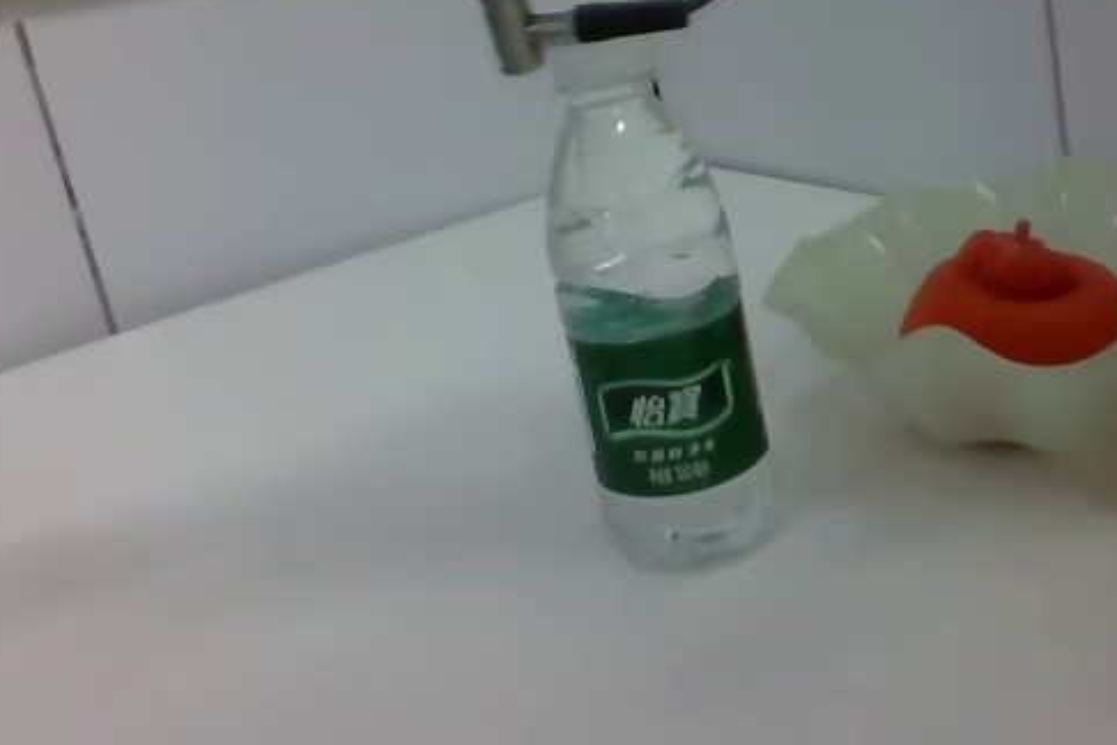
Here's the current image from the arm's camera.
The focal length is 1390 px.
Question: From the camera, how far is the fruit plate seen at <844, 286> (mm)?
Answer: 564 mm.

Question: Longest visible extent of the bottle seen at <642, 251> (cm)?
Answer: 16.9 cm.

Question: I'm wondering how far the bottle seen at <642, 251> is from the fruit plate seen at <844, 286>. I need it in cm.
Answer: 16.4 cm.

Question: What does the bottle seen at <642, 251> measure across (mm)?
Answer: 57 mm.

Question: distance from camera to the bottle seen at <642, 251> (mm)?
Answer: 421 mm.

